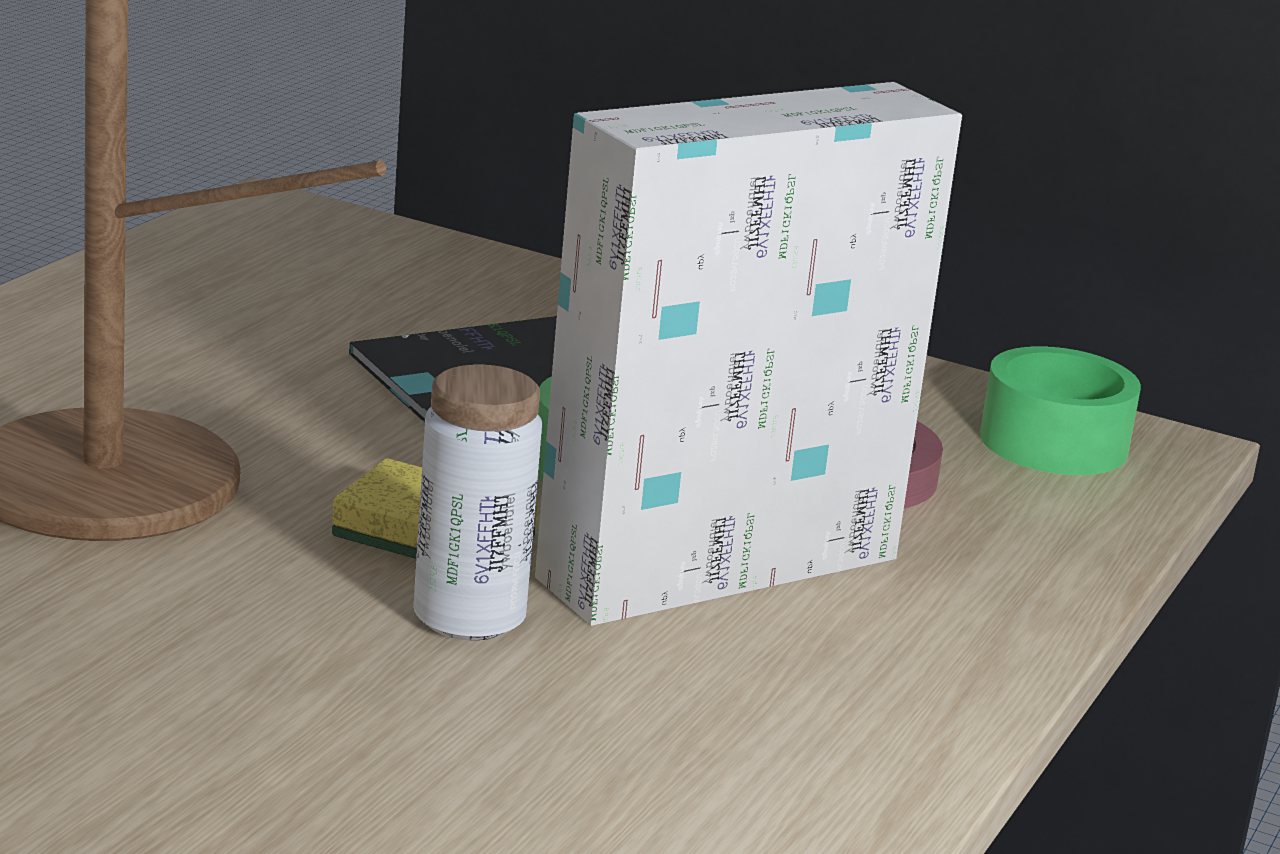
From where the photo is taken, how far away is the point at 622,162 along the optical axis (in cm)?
129.3

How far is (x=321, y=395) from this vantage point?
163.8 centimetres

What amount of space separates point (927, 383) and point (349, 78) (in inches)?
142.69

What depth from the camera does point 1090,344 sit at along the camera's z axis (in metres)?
1.996

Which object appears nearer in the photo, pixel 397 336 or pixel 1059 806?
pixel 397 336

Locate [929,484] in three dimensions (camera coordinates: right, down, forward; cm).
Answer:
(17.7, 3.5, 157.4)

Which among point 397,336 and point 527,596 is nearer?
point 527,596

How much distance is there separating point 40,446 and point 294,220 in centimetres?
46.7

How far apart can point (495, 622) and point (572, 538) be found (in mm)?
68

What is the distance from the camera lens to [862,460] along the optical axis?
4.762 feet

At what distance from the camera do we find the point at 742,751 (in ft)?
4.221

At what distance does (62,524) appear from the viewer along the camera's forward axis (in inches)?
55.94

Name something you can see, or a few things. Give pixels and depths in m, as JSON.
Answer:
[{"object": "jar", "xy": [477, 502], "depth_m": 1.325}]

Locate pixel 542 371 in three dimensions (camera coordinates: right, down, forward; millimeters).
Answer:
(-64, -36, 1683)

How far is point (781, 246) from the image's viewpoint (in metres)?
1.356

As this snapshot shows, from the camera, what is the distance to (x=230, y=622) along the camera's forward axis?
4.457 feet

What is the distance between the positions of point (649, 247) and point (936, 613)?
0.286 meters

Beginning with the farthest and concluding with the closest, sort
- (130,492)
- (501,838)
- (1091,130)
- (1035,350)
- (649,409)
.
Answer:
(1091,130) > (1035,350) > (130,492) > (649,409) > (501,838)
